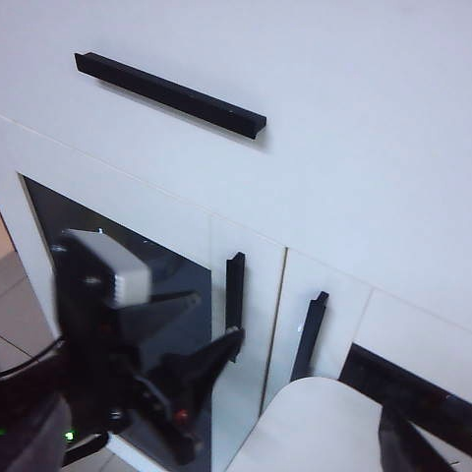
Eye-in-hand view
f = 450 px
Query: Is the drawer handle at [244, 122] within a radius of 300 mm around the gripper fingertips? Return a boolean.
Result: true
